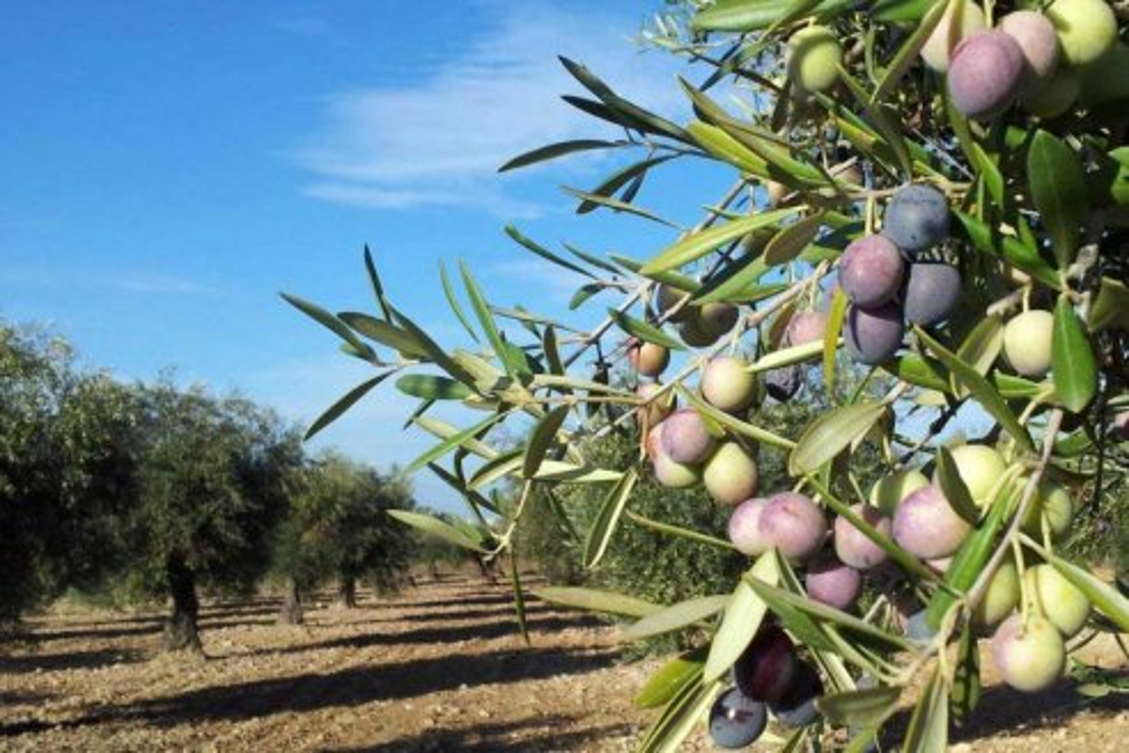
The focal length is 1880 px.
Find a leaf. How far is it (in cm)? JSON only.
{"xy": [712, 239], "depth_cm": 61.5}
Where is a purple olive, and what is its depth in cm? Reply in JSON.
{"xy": [870, 269], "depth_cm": 54.8}
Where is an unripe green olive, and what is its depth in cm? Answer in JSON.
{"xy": [1029, 653], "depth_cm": 51.3}
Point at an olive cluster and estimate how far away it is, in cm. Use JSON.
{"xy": [898, 276], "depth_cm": 55.0}
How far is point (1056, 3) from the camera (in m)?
0.518
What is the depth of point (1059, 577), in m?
0.513
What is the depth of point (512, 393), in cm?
64.0
